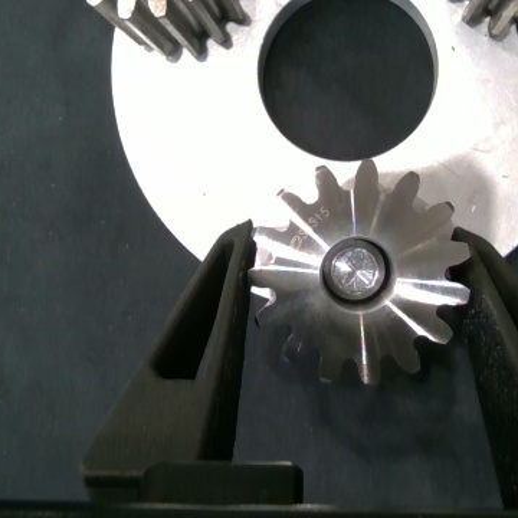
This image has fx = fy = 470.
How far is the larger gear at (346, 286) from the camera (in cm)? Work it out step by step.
Physical size ≈ 4.0 cm
Edge pixels: (294, 348), (414, 209)
Apparent size = √((414 - 294)² + (348 - 209)²) = 184 px
Depth = focal length · physical size / apparent size = 470 · 4.0 / 184 = 10.2 cm
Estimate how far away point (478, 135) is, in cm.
12.8
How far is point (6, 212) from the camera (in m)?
0.149
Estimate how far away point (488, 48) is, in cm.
12.6
